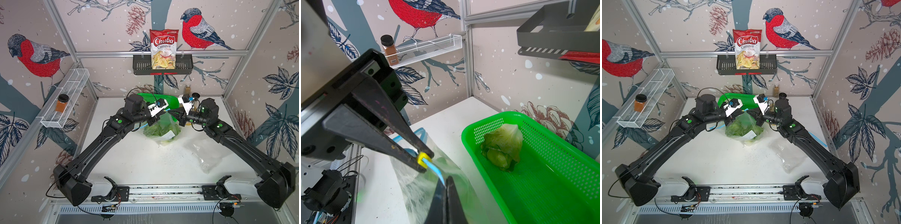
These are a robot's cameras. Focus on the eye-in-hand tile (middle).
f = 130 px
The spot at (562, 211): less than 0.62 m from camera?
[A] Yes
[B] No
[A]
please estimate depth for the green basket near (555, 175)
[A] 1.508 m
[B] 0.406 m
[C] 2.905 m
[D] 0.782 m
[B]
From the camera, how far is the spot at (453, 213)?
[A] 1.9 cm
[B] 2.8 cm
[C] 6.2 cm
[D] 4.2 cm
[C]
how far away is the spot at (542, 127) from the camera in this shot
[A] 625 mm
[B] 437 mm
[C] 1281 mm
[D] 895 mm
[B]
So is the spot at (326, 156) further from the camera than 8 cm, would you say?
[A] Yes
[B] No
[A]
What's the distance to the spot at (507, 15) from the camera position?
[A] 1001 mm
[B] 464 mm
[B]
